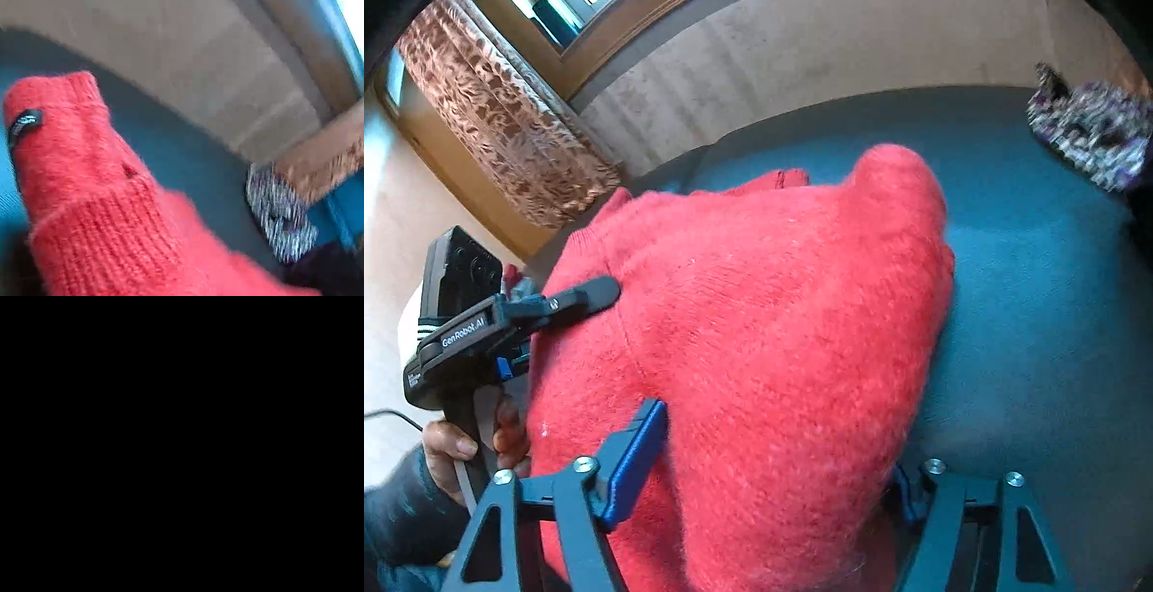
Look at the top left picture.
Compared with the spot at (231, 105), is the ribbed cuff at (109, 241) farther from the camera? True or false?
False
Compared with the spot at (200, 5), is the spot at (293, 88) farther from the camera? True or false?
True
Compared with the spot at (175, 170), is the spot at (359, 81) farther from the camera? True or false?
True
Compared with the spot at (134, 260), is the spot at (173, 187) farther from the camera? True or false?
True
